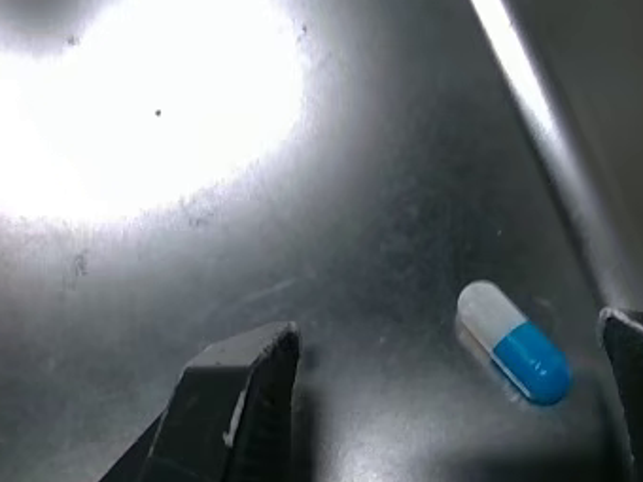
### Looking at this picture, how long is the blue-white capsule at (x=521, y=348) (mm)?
My estimate is 21mm.

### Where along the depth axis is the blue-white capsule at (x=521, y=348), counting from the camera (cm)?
The blue-white capsule at (x=521, y=348) sits about 10.3cm away.

